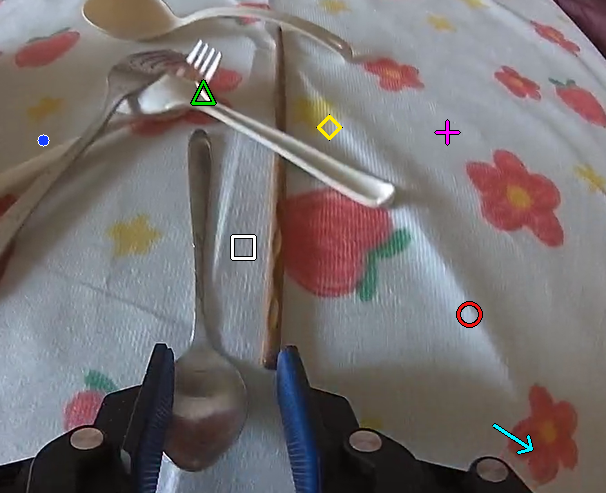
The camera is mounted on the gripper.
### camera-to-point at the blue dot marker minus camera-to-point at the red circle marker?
31 mm.

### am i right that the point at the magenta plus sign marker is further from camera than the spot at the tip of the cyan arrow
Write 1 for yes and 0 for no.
1

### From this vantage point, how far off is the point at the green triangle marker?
181 mm.

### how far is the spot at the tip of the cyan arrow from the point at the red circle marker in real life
56 mm.

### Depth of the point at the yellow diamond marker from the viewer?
195 mm.

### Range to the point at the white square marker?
155 mm.

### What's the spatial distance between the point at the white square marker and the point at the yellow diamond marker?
78 mm.

